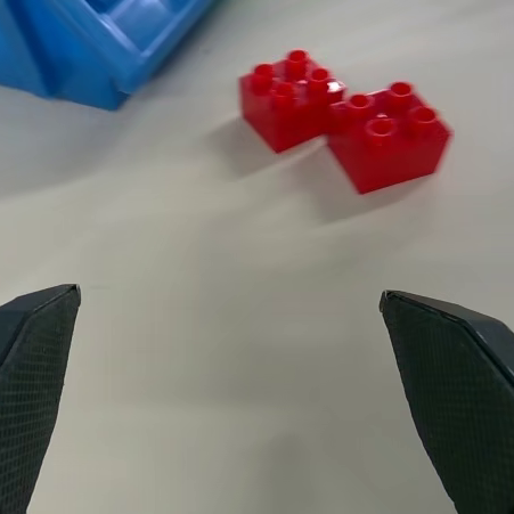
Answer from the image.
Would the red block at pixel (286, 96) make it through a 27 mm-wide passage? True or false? false
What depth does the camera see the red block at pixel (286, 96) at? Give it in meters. Looks like 0.180 m.
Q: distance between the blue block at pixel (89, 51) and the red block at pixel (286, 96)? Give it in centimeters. That's roughly 8.7 cm.
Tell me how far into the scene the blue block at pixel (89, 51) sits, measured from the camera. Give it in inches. Close to 7.6 in.
